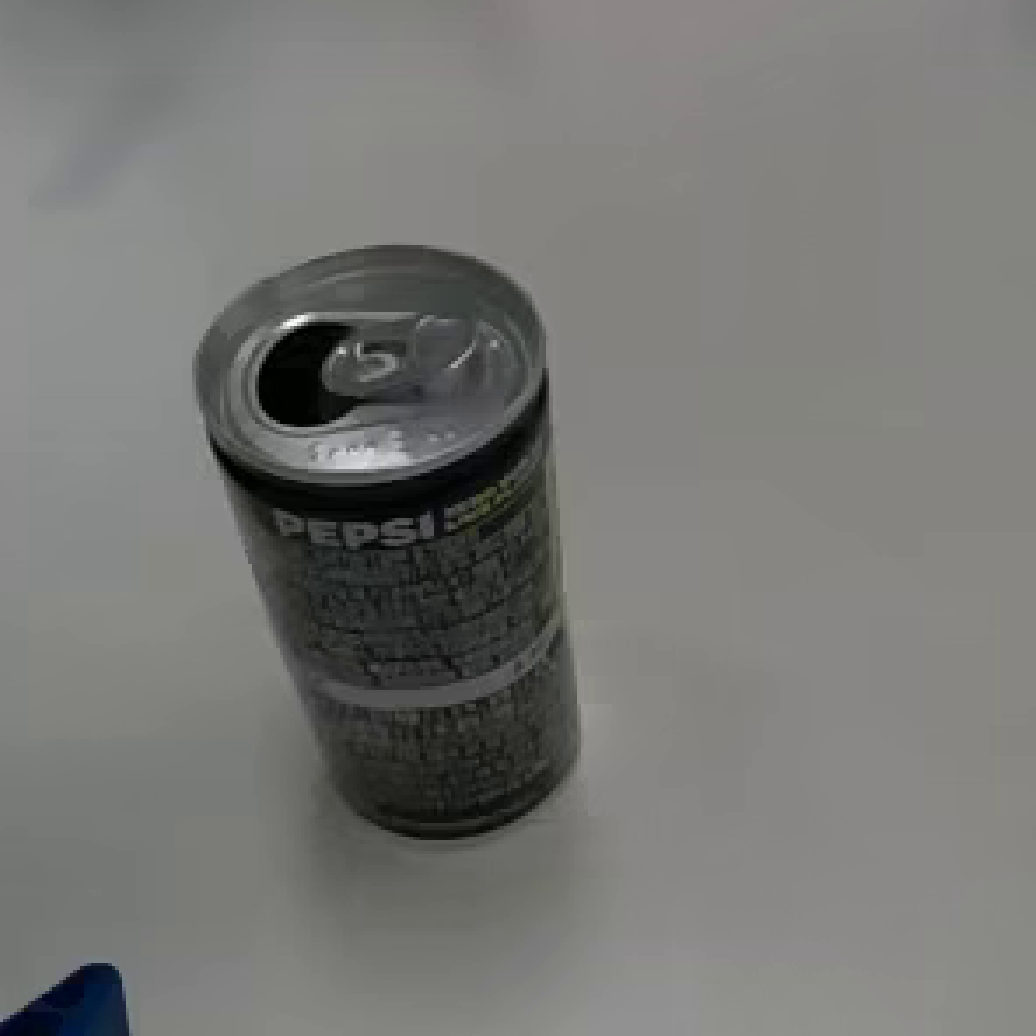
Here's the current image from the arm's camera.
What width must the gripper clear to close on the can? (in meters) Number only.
0.048
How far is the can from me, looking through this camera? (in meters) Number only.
0.189
